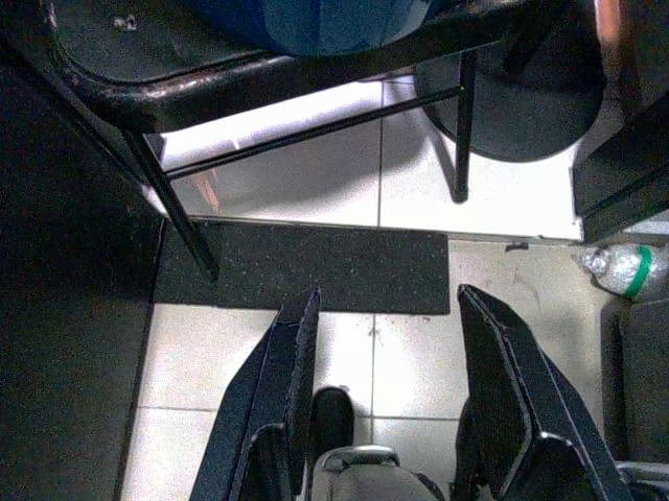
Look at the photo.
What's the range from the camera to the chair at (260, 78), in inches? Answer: about 11.9in
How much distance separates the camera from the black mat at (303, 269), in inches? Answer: about 25.7in
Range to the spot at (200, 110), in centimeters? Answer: about 30.2cm
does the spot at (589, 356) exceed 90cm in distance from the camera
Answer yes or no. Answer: no
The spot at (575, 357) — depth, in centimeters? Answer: about 66.6cm
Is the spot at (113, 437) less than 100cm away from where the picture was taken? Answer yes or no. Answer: yes
